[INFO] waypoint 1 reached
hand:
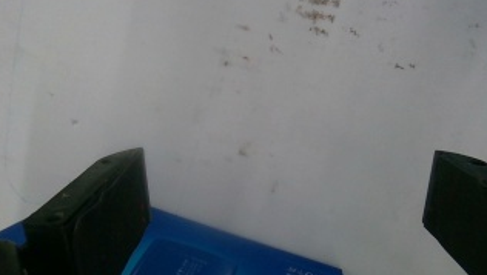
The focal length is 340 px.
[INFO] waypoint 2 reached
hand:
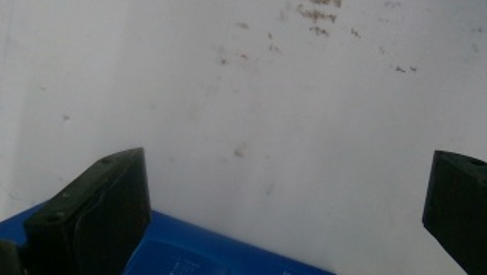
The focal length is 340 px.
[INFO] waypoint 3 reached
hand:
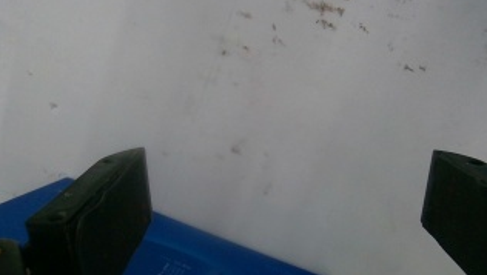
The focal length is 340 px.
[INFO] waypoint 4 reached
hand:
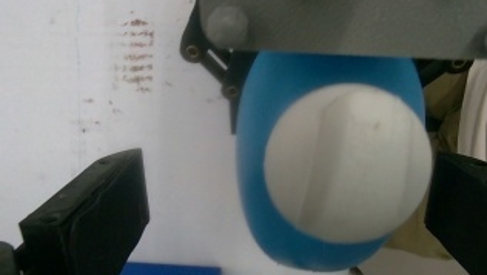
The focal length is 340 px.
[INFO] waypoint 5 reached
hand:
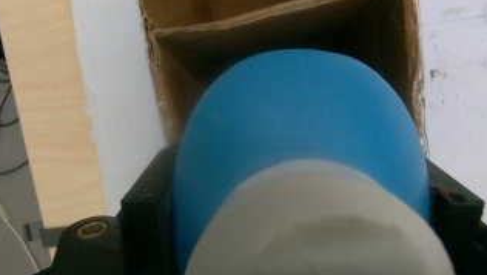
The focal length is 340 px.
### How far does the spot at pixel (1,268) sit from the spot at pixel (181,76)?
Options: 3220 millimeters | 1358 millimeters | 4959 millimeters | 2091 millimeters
1358 millimeters

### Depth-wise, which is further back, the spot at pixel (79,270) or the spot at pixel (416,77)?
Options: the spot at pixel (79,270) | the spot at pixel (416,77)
the spot at pixel (416,77)

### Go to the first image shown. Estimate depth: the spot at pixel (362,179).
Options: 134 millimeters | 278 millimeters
278 millimeters

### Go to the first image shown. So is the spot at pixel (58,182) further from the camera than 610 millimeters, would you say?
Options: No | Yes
No

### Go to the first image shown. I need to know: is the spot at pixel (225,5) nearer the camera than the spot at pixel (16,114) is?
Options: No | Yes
Yes

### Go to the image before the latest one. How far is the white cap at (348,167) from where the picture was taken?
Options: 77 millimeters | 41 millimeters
77 millimeters

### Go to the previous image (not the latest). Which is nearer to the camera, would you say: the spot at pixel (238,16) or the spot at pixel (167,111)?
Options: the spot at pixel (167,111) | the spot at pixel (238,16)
the spot at pixel (238,16)

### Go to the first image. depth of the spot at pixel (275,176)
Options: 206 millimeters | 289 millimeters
289 millimeters

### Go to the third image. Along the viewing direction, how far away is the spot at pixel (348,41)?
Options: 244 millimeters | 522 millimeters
244 millimeters

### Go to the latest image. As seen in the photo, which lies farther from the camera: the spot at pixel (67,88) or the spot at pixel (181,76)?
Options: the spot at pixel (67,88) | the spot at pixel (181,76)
the spot at pixel (67,88)

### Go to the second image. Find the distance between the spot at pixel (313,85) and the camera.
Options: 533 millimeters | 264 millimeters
264 millimeters

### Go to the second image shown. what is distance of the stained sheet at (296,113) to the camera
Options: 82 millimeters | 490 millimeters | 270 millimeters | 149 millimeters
270 millimeters

